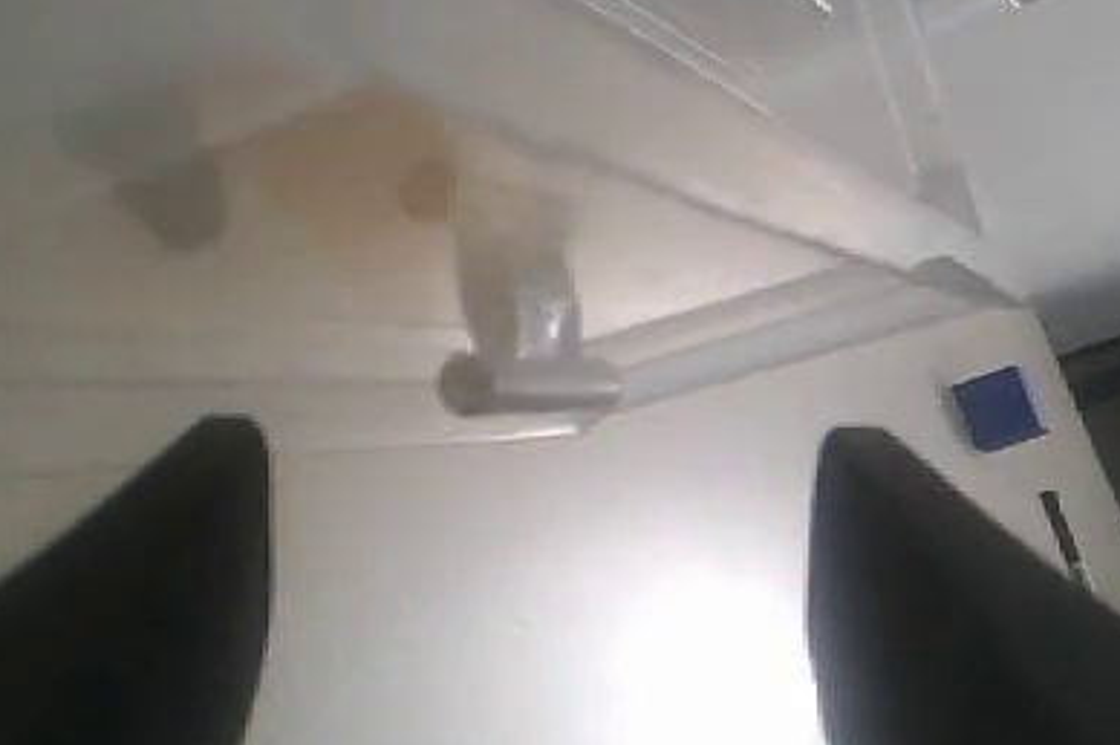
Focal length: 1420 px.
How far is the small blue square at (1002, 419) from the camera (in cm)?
130.5
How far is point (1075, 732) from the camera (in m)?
0.073
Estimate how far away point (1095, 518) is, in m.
1.763
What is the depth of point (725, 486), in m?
0.682
